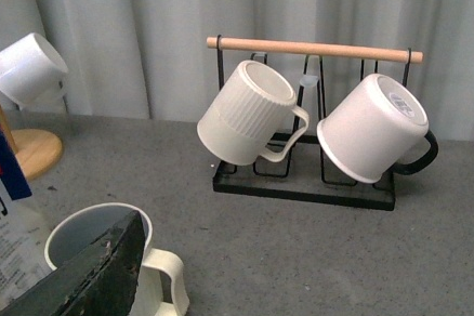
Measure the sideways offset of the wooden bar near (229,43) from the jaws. Best guess: 0.066 meters to the left.
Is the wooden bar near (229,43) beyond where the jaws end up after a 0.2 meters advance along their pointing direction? yes
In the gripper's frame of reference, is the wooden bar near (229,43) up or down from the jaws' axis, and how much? Shift 0.102 meters down.
